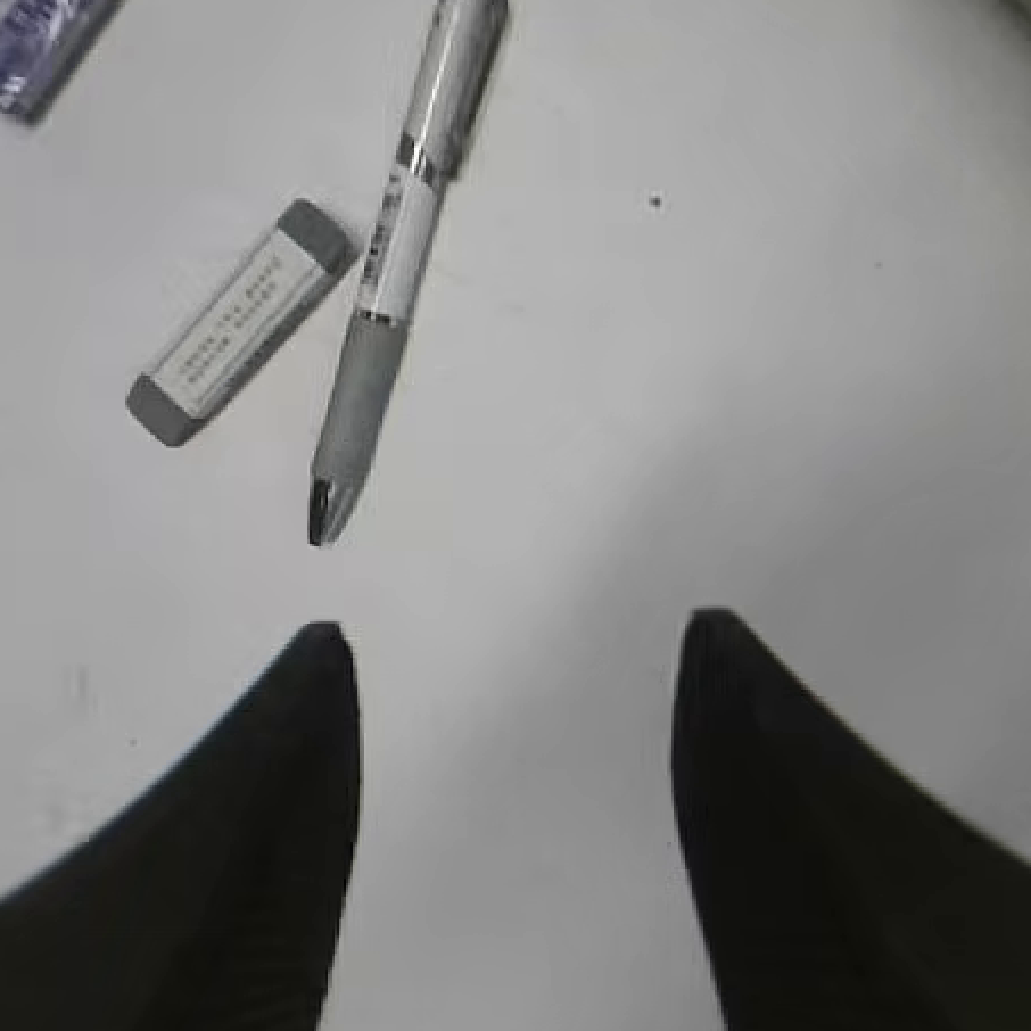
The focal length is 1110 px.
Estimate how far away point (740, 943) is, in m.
0.097
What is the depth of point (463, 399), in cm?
26.0
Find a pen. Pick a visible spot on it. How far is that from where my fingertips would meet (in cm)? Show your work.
Where the fingertips would meet: pixel (520, 707), depth ≈ 12.1 cm
Pen: pixel (472, 3), depth ≈ 25.7 cm
Forward = object depth - fingertip depth = 25.7 - 12.1 = 13.6 cm
Right of the fingertips ≈ -1.2 cm
Down from the fingertips ≈ -13.3 cm
Total distance = √(forward² + right² + down²) = √(13.6² + (-1.2)² + (-13.3)²) = 19.1 cm
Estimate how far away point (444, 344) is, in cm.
26.0
